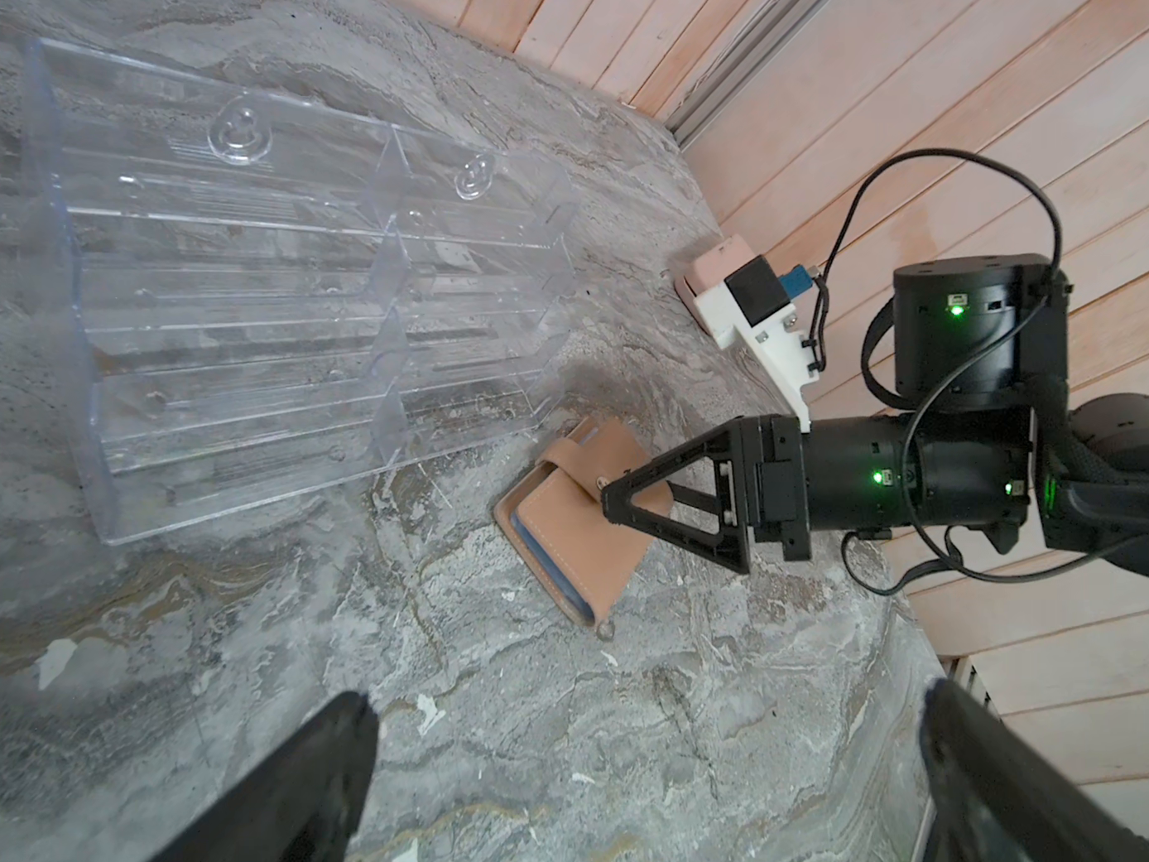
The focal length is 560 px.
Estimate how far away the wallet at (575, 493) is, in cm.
30.6
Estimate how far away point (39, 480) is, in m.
0.179
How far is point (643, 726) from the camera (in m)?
0.297
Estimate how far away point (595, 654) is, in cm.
29.5
